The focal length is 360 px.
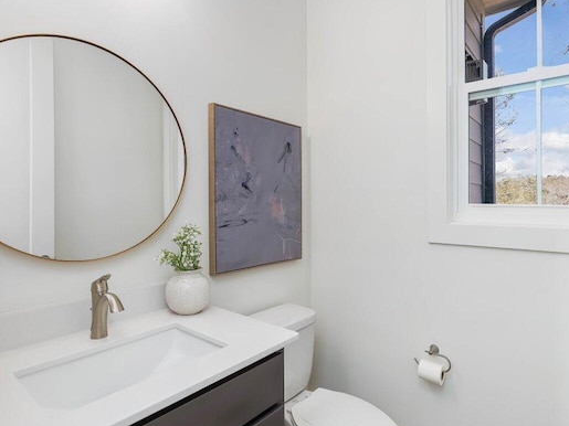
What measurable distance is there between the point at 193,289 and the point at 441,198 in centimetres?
107

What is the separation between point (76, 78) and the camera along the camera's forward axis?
3.69ft

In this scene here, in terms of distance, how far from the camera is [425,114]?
1550 mm

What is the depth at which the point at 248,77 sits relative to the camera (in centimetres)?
165

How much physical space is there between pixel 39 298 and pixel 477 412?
1674 millimetres

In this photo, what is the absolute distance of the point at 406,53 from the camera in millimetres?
1604

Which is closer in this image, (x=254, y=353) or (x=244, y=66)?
(x=254, y=353)

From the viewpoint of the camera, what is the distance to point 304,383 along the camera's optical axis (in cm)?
168

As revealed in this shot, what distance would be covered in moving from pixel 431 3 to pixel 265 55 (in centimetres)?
77

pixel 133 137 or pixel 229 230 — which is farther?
pixel 229 230

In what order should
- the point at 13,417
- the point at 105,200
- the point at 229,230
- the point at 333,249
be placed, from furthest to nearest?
the point at 333,249 > the point at 229,230 > the point at 105,200 > the point at 13,417

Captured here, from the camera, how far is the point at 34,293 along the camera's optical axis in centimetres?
106

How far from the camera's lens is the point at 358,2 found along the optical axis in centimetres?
176

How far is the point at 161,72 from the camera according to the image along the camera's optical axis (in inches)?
52.5

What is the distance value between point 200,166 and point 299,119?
0.72 metres

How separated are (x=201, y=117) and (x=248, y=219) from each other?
1.57 ft

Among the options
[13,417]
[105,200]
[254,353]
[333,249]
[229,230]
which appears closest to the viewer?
[13,417]

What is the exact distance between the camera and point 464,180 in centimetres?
154

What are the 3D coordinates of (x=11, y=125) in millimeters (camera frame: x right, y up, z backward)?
(-743, 241, -1006)

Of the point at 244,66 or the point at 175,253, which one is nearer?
the point at 175,253

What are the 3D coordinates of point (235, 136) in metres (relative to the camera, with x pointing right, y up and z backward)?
(-0.21, 0.34, -1.56)

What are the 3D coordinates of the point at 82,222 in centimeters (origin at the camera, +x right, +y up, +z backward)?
(-63, -3, -114)

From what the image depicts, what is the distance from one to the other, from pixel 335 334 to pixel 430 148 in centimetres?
108
